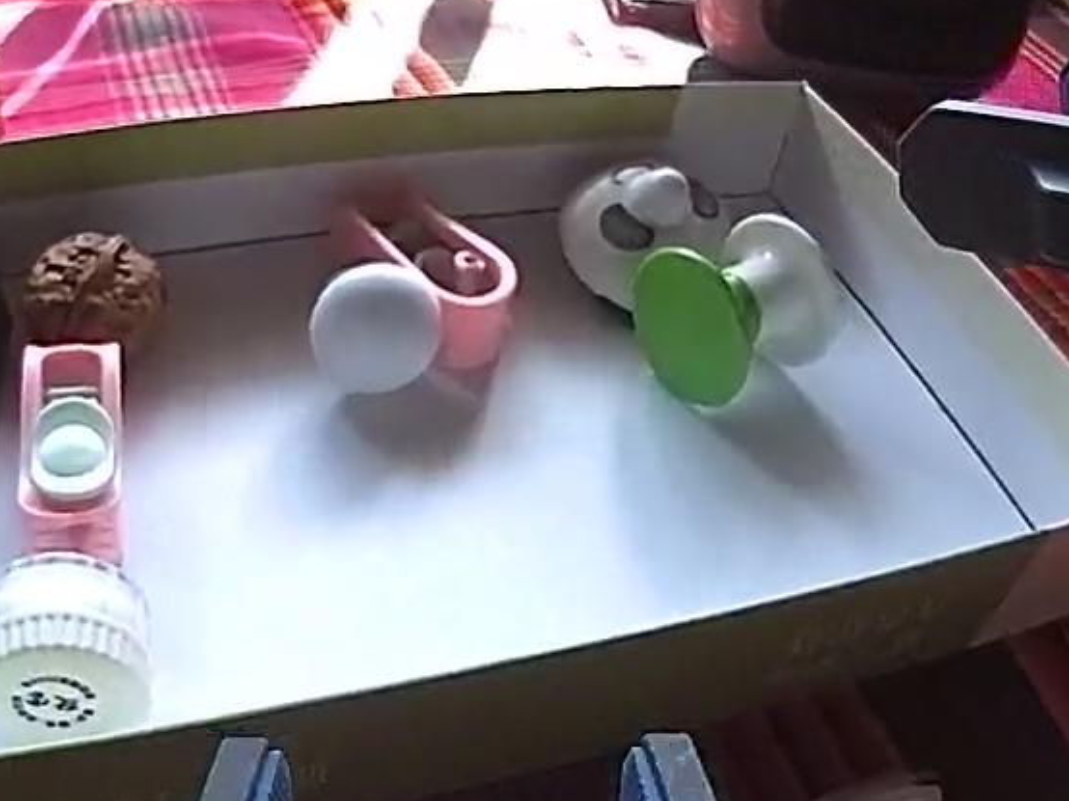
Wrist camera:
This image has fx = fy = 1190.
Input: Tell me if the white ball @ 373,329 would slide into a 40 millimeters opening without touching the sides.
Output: Yes
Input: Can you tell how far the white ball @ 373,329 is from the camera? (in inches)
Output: 8.9 inches
